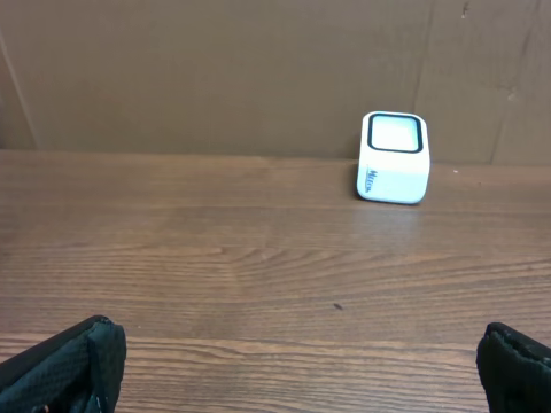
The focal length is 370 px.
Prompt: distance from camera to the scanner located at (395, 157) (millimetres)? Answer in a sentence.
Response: In camera coordinates, the scanner located at (395, 157) has a depth of 471 mm.

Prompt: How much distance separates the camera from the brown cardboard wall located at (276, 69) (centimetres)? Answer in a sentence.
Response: Looking through the camera, the brown cardboard wall located at (276, 69) is about 57.9 cm away.

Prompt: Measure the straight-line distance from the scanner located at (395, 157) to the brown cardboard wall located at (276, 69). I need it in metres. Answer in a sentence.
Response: The distance from the scanner located at (395, 157) to the brown cardboard wall located at (276, 69) is 0.239 m.

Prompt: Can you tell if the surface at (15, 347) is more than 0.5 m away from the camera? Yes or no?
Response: No

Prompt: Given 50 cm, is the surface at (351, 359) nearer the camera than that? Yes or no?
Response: Yes

